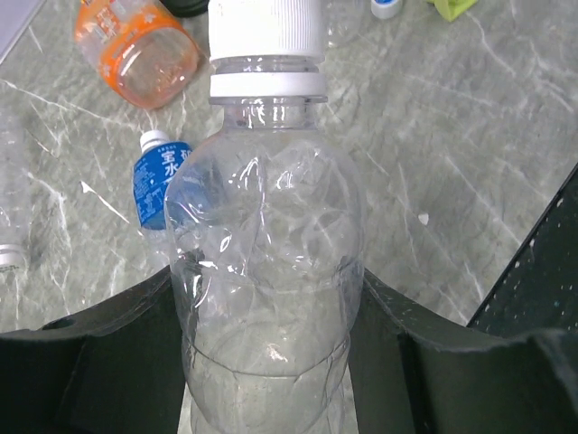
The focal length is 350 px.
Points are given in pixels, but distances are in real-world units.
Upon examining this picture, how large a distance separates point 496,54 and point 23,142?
574 millimetres

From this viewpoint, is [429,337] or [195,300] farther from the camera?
[195,300]

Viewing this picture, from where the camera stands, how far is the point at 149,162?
0.336 m

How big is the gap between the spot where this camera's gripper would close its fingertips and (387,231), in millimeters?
185

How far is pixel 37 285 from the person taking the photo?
41.7 centimetres

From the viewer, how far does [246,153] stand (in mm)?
88

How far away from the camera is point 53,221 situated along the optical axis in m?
0.431

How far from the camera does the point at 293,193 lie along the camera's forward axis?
0.086m

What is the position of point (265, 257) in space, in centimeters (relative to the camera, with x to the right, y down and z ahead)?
(-0.5, 0.9, 8.5)

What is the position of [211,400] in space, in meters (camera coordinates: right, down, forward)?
(-0.021, 0.049, 0.095)

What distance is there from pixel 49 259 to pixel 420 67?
1.518 feet

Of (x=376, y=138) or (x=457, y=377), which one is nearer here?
(x=457, y=377)

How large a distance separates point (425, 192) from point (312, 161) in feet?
0.806

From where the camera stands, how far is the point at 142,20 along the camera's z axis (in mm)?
348

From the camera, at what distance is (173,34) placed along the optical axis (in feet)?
1.179

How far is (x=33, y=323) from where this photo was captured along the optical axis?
40.6cm

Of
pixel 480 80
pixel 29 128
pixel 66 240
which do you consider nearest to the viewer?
pixel 480 80

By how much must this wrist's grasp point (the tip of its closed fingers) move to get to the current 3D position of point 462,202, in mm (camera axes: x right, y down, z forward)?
(153, -31, 146)

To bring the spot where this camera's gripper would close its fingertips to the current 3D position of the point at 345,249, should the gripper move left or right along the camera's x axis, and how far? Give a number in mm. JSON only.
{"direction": "right", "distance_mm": 20}

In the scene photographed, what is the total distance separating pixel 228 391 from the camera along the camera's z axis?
92 mm

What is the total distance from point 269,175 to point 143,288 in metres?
0.050

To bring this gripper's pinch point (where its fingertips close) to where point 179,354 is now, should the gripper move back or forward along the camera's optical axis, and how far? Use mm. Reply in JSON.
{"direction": "back", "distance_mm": 40}

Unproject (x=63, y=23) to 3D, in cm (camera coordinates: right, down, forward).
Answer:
(-32.6, -28.4, 50.8)

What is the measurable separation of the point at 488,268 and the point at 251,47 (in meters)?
0.273

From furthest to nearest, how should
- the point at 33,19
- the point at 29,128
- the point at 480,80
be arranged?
the point at 33,19 → the point at 29,128 → the point at 480,80

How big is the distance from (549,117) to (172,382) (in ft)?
1.112

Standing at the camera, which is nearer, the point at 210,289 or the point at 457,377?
the point at 457,377
